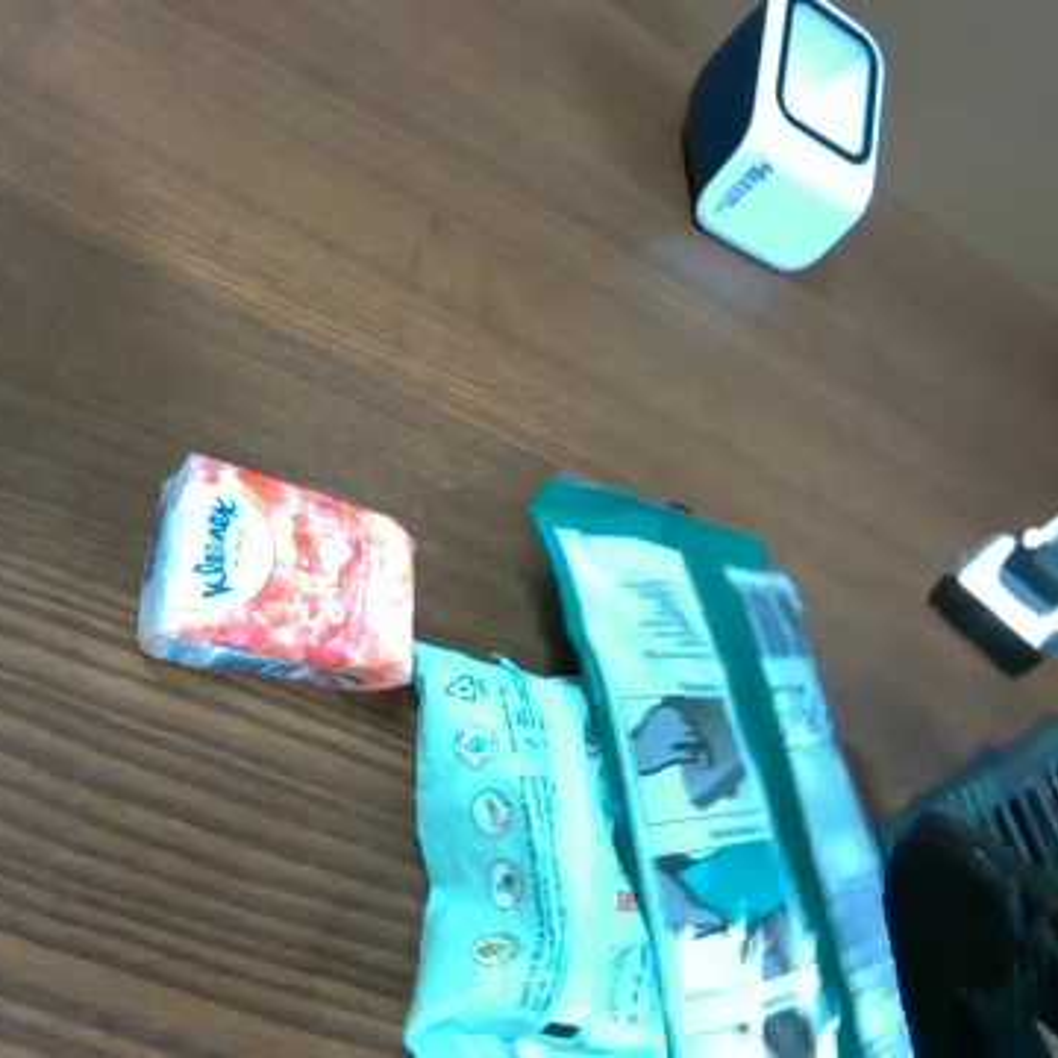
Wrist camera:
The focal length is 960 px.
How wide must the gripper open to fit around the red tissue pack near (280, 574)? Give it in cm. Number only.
5.2
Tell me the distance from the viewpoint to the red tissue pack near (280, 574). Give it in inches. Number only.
10.1
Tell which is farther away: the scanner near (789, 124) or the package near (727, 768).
scanner
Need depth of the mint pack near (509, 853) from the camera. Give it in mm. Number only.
252
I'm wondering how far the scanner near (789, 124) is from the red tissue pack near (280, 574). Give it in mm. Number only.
385
